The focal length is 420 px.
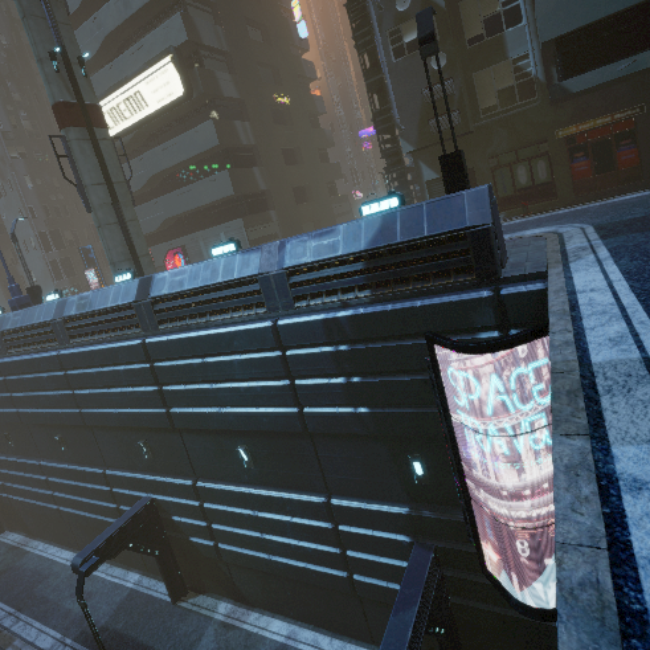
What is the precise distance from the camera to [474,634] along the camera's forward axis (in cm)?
1337

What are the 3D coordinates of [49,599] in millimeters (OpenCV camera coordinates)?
(-13889, 13658, 21290)

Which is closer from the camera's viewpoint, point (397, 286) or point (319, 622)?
point (397, 286)

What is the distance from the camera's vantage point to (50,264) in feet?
134

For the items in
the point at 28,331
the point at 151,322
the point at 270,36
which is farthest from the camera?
the point at 270,36

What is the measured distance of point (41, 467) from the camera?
2273cm

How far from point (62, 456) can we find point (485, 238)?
22.6 metres

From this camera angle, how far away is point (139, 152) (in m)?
28.7

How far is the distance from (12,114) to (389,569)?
50135mm

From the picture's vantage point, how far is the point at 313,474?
14.0 meters

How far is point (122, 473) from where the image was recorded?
750 inches

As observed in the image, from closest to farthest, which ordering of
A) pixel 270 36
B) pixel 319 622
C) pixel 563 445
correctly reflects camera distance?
pixel 563 445 < pixel 319 622 < pixel 270 36

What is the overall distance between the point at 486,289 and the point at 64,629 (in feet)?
76.1

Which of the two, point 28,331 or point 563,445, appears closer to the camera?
point 563,445

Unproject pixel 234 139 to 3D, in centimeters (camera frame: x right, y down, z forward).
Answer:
(-573, -1171, 2550)

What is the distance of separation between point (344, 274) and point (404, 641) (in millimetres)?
8640

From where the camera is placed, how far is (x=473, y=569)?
40.4ft

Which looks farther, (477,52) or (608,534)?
(477,52)

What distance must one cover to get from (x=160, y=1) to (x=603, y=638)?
31614 mm

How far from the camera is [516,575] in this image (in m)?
11.8

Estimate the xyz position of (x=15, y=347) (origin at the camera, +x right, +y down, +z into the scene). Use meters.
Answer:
(-16.07, 1.12, 20.87)

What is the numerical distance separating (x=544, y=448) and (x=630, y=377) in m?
6.58

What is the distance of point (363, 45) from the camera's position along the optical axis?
20054 mm
